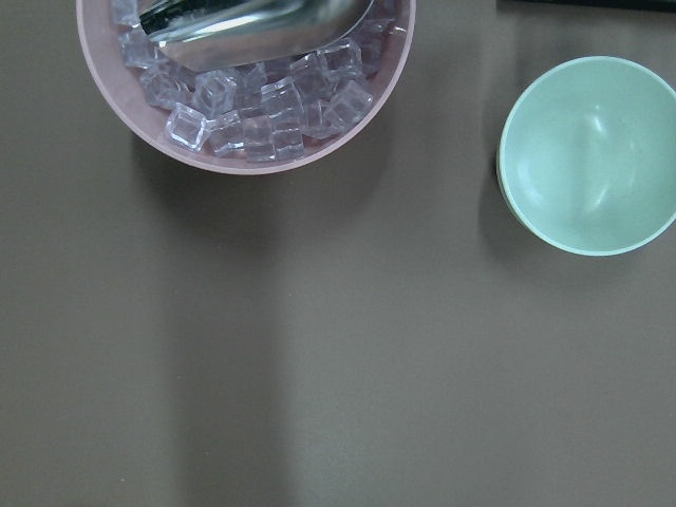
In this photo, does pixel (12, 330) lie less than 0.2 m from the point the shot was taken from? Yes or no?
no
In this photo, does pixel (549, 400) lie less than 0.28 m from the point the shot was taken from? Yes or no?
no
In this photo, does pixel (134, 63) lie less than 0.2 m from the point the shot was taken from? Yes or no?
no
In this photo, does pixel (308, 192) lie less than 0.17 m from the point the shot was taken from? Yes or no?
no
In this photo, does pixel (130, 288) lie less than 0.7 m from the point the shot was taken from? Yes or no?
yes
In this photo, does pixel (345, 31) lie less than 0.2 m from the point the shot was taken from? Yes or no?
no
